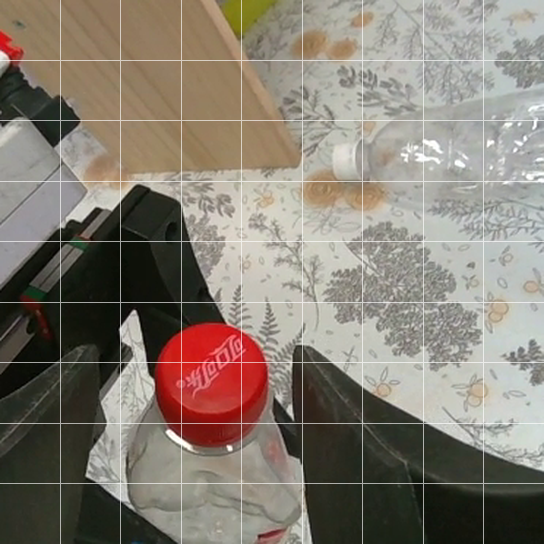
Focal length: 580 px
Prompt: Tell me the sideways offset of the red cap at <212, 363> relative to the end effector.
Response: Right 0.5 centimeters.

